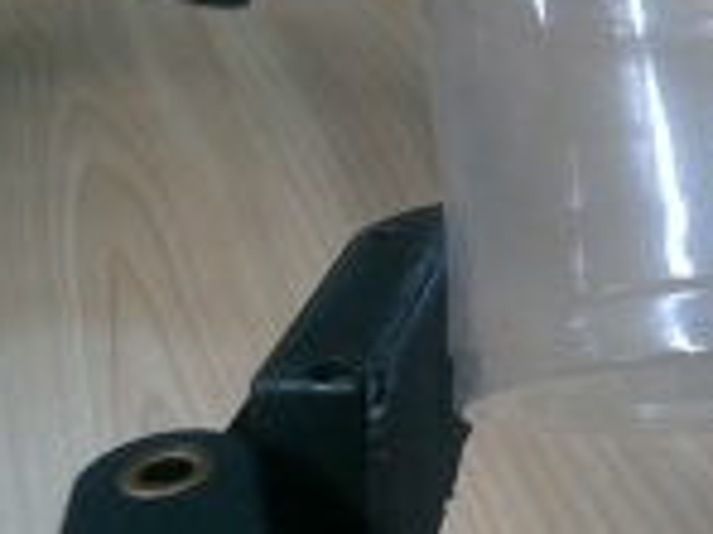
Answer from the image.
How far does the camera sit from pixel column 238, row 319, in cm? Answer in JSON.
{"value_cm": 29.1}
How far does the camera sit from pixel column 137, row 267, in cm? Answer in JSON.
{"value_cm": 30.9}
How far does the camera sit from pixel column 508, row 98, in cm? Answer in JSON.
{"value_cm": 8.2}
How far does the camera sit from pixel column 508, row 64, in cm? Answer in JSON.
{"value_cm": 8.2}
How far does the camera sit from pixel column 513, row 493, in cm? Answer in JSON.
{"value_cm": 24.2}
